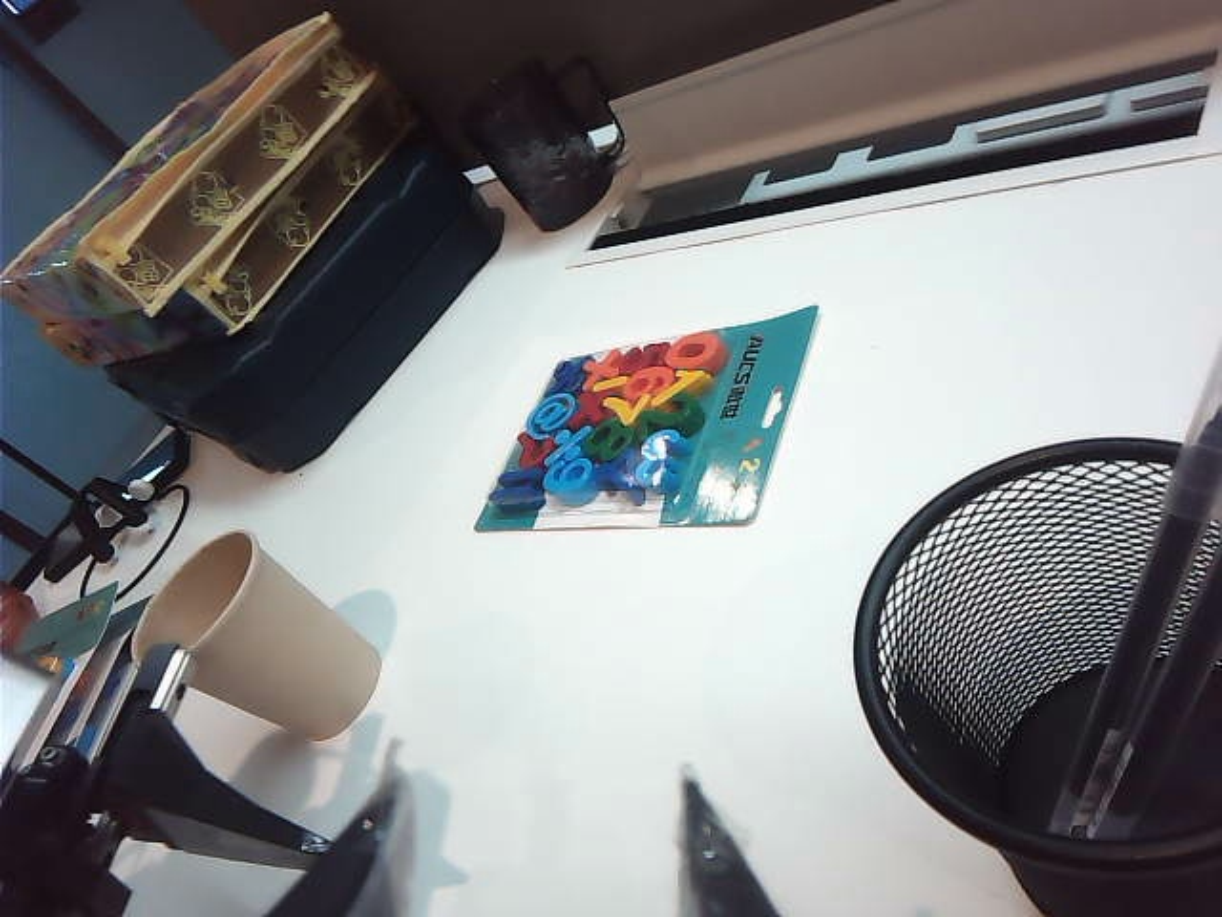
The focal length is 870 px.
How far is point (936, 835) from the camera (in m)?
0.251
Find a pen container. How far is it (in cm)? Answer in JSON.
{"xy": [995, 602], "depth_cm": 22.0}
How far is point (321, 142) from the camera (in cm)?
67.7
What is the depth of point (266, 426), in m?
0.624
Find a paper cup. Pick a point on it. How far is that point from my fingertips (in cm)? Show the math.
Where the fingertips would meet: pixel (541, 793), depth ≈ 9.6 cm
Paper cup: pixel (273, 650), depth ≈ 39.0 cm
Forward = object depth - fingertip depth = 39.0 - 9.6 = 29.4 cm
Right of the fingertips ≈ -14.7 cm
Down from the fingertips ≈ 5.0 cm
Total distance = √(forward² + right² + down²) = √(29.4² + (-14.7)² + 5.0²) = 33.2 cm
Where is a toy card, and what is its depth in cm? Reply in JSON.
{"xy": [652, 434], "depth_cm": 42.7}
